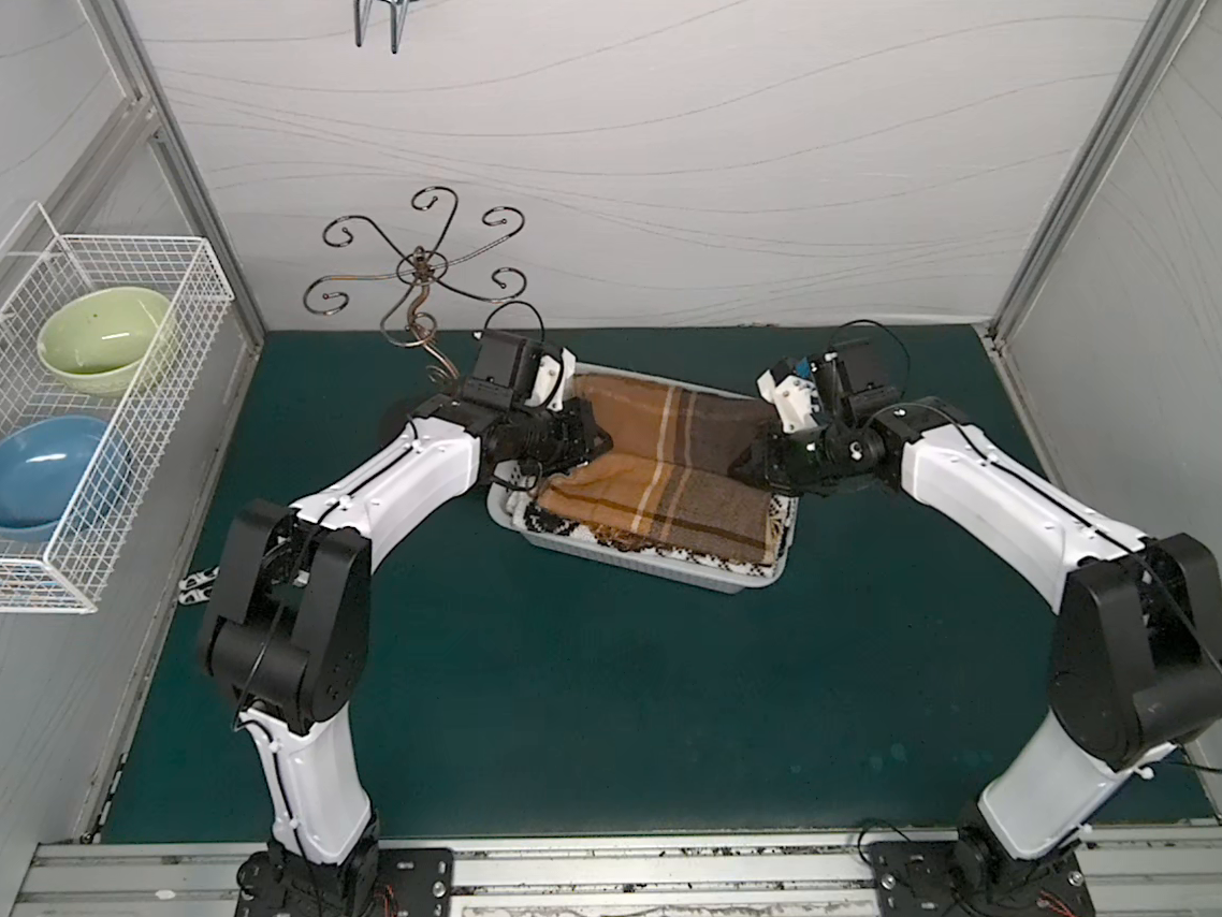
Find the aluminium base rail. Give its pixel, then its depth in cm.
(819, 893), 76.4 cm
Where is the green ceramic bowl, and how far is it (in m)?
(92, 340), 0.749 m
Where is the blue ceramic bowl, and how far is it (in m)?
(52, 477), 0.677 m
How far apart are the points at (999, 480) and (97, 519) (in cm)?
68.1
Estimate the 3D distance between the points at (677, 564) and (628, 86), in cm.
57.0
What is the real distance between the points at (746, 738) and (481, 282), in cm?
56.4
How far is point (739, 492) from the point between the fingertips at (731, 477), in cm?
4.6
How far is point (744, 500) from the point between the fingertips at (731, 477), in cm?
6.0
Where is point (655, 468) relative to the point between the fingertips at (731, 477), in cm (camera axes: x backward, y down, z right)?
2.5, -1.2, -8.9
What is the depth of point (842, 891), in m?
0.761
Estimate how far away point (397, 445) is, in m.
0.627
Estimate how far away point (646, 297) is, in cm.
119.6
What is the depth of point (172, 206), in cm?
103.2
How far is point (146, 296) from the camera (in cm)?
73.4
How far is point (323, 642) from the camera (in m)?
0.492
